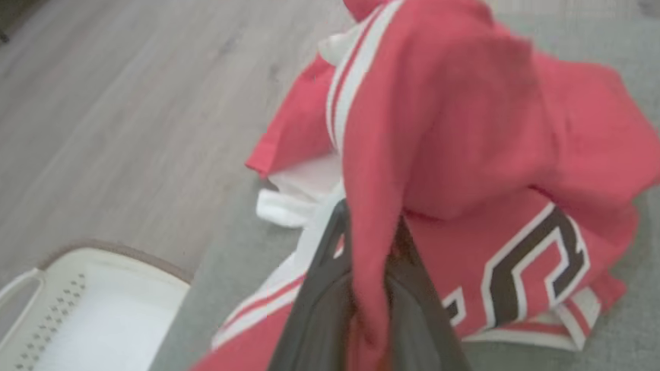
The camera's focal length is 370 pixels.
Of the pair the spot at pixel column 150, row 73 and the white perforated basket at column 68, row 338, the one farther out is the spot at pixel column 150, row 73.
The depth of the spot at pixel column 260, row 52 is 94.0 cm.
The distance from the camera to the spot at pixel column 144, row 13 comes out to 119.5 cm.
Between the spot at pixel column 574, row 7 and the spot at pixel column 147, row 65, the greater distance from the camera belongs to the spot at pixel column 147, row 65.
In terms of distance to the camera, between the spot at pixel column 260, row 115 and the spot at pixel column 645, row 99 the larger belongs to the spot at pixel column 260, row 115.
